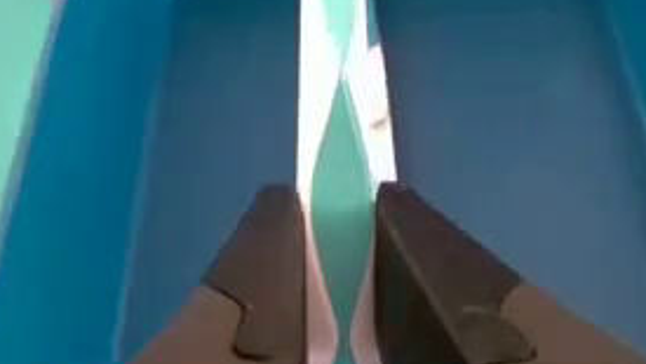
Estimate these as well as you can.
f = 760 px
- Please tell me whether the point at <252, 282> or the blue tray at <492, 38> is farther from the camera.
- the blue tray at <492, 38>
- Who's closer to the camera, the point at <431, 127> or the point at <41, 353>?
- the point at <41, 353>
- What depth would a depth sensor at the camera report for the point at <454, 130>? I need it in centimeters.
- 25.7cm
